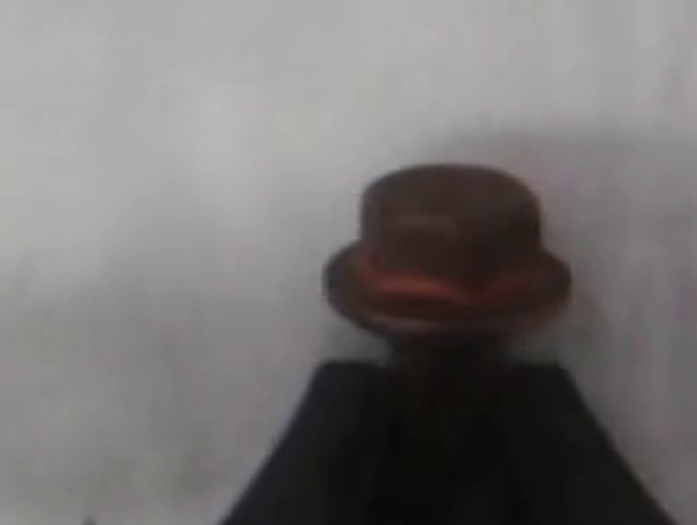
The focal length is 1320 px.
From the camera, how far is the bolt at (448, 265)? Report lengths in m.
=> 0.101 m from the camera.
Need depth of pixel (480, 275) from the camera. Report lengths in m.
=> The depth is 0.101 m.
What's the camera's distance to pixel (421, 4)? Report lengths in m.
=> 0.116 m or so.
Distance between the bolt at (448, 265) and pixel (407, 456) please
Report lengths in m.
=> I'd say 0.016 m.
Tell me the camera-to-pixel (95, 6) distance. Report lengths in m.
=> Roughly 0.119 m from the viewpoint.
